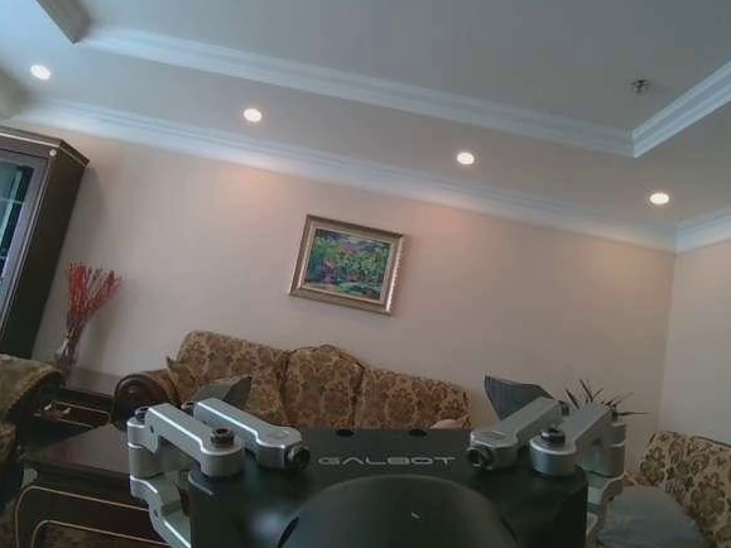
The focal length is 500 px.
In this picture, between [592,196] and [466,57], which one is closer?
[466,57]

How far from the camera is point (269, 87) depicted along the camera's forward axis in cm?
298.1

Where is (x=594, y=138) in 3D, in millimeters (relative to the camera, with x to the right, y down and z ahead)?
(1364, -814, 2995)

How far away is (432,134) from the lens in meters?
3.224

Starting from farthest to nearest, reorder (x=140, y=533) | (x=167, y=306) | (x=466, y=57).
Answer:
(x=167, y=306) → (x=466, y=57) → (x=140, y=533)

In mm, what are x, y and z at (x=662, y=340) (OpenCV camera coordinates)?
(2298, 515, 3902)

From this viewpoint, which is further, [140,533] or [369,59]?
[369,59]

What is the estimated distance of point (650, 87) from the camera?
2530 millimetres

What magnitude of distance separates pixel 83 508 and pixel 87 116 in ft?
10.812

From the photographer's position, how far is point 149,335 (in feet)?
11.771

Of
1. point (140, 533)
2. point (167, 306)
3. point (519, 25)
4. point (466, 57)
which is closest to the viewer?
point (140, 533)

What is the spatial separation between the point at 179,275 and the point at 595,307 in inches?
126.09

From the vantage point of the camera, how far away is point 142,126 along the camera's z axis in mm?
3806

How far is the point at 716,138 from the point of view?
8.724ft

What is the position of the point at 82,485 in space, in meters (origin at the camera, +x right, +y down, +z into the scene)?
(-0.901, 0.674, 1.524)

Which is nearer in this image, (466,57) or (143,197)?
(466,57)

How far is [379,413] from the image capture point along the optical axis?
3308mm

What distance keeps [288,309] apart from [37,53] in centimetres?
238.0

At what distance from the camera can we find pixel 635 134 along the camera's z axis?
2984 millimetres

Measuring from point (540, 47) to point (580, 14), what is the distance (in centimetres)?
26.1

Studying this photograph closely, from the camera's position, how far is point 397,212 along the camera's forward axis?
388.7 cm

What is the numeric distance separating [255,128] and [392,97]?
119.9 cm

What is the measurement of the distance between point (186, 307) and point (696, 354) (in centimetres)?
370.8
